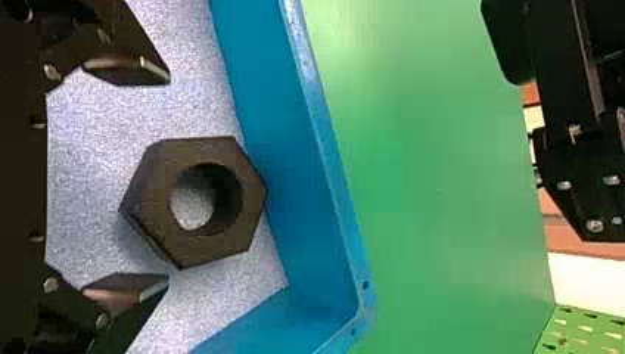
**Which way should the hexagonal nut at (211,155) slide to get farther from the centre of the photo, left or right?
A. left
B. right**
A

**Does hugging the left side of the frame give less or more clearance from the hexagonal nut at (211,155) than hugging the right side?
A. less
B. more**
A

